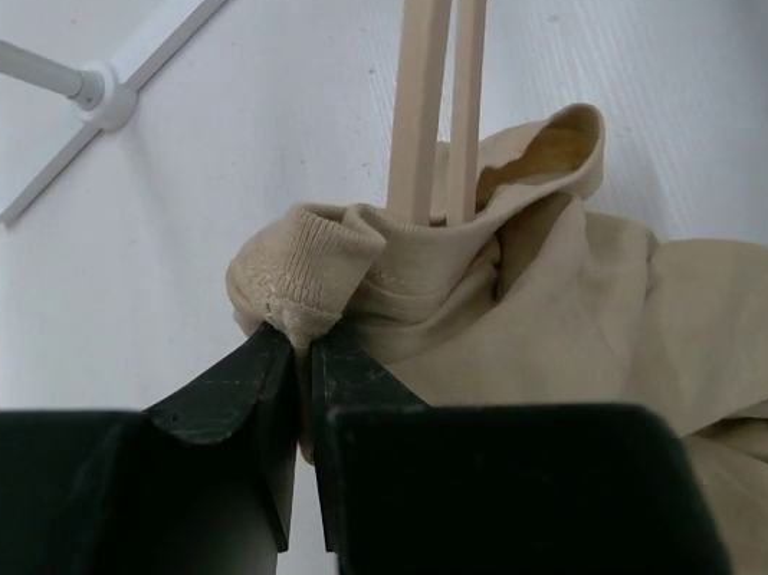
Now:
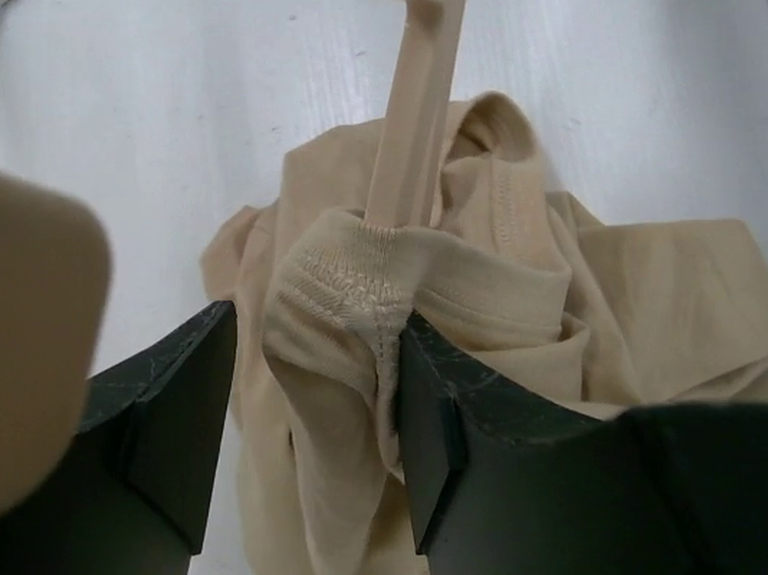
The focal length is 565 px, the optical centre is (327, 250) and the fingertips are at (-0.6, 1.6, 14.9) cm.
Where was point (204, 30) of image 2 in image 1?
[300, 91]
